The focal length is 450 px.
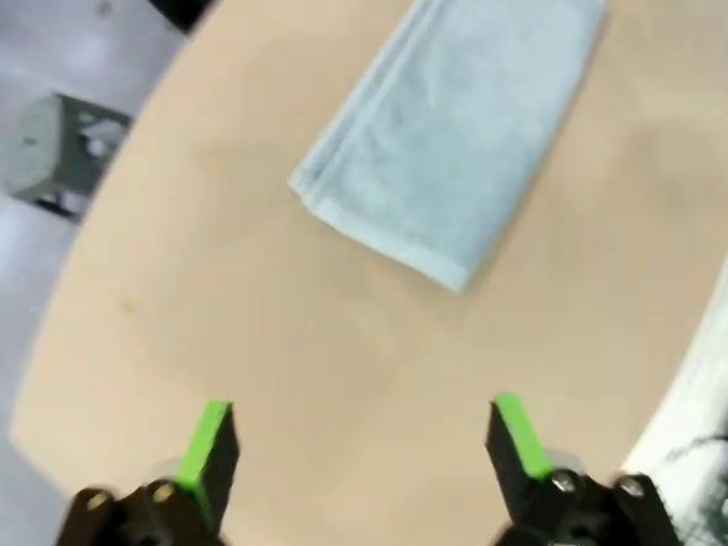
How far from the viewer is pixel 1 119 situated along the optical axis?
1.417m

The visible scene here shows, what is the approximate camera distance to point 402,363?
1.226ft

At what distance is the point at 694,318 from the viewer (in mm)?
348

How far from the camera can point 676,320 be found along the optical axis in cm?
35.0

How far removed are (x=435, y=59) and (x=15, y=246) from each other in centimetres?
173.2

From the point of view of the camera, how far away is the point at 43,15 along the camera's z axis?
1.415m

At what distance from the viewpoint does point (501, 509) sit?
0.358 metres

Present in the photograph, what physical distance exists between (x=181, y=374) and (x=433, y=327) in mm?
236

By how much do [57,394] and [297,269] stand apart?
0.315 m

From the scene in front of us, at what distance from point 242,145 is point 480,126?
216 mm

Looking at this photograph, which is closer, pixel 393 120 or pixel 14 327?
pixel 393 120

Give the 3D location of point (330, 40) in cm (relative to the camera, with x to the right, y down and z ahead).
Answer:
(-3.2, -22.3, 39.4)

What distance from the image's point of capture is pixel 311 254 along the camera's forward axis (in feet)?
1.265

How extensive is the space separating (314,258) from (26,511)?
194.7 centimetres

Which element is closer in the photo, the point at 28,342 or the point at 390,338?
the point at 390,338

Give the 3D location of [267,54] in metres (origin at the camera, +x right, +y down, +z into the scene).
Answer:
(-0.094, -0.214, 0.400)

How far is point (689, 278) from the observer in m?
0.350

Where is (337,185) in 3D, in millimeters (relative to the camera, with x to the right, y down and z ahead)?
(-23, -76, 386)

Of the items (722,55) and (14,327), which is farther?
(14,327)

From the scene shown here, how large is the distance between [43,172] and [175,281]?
86.2 cm

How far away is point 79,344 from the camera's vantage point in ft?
1.334
